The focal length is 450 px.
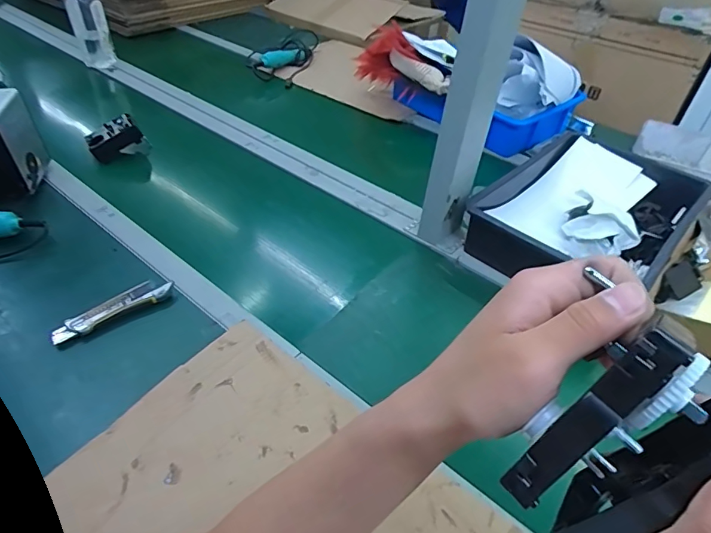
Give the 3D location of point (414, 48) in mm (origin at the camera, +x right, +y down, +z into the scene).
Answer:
(140, -516, 1078)

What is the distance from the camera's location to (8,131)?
2.348 feet

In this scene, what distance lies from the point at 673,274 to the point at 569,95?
1.664 feet

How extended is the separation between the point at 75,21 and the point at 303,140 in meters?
0.635

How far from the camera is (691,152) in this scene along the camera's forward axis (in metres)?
0.997

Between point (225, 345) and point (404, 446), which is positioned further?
point (225, 345)

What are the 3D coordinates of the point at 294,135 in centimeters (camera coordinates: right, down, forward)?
(-15.9, -34.0, 118.0)

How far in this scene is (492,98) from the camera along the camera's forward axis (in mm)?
655

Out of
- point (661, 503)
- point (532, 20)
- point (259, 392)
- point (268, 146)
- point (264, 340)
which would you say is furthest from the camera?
point (532, 20)

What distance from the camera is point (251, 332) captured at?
59.4cm

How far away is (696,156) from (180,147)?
1268 mm

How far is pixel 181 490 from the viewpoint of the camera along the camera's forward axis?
45.2 centimetres

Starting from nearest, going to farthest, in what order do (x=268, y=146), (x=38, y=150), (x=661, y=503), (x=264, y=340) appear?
(x=661, y=503) → (x=264, y=340) → (x=38, y=150) → (x=268, y=146)

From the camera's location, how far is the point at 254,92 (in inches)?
50.88

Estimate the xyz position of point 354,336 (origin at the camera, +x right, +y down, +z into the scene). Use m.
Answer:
(-0.001, 0.097, 0.630)

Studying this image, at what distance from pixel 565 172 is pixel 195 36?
4.206ft

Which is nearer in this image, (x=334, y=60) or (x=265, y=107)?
(x=265, y=107)

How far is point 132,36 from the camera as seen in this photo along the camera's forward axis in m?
1.428

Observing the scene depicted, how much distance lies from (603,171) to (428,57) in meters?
0.500

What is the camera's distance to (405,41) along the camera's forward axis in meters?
1.051

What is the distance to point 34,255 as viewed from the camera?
0.677 meters

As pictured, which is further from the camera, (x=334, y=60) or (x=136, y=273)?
(x=334, y=60)

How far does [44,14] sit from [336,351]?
1779 millimetres
